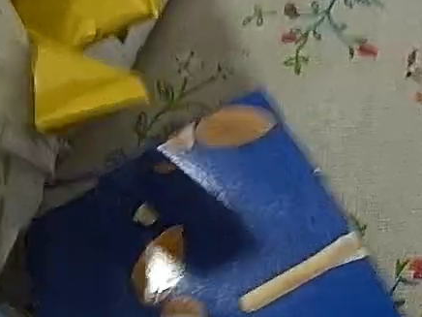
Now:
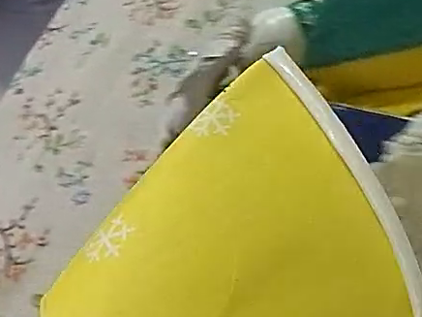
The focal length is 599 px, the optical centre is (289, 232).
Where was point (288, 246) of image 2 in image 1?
moved
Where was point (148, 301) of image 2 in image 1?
moved
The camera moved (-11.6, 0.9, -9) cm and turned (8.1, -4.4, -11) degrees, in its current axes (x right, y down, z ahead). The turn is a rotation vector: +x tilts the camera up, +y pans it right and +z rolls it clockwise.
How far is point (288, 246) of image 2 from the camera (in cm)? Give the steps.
In image 1: it moved, so can't triangulate
Estimated depth ~ 10.5 cm
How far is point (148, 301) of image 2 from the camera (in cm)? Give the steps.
In image 1: it moved, so can't triangulate
Estimated depth ~ 10.0 cm
